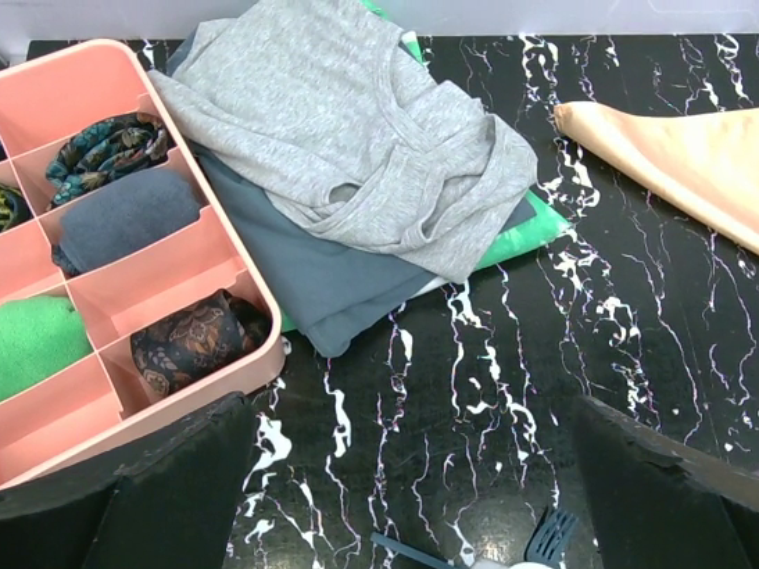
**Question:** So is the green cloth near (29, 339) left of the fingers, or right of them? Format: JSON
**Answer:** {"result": "left"}

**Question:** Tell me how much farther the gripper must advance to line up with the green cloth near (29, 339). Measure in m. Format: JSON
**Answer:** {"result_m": 0.137}

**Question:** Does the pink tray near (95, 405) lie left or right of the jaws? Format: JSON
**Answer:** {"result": "left"}

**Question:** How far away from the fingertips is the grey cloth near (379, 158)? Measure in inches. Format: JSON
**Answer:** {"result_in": 13.2}

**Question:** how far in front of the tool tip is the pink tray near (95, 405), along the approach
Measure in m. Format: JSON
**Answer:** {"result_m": 0.139}

